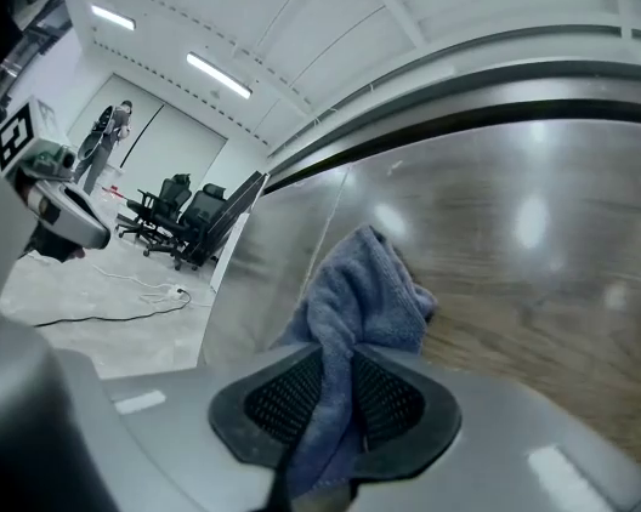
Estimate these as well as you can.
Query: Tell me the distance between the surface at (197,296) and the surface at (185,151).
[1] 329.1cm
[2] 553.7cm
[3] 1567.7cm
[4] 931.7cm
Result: 1
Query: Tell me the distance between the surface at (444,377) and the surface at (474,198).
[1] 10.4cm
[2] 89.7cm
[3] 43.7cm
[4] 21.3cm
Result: 1
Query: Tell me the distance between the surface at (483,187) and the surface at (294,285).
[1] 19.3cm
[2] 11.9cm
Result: 1
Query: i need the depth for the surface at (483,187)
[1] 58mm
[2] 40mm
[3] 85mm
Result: 3
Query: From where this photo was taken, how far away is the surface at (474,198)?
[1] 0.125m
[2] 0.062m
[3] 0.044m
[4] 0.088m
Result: 4
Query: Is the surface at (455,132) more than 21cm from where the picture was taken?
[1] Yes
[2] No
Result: 2
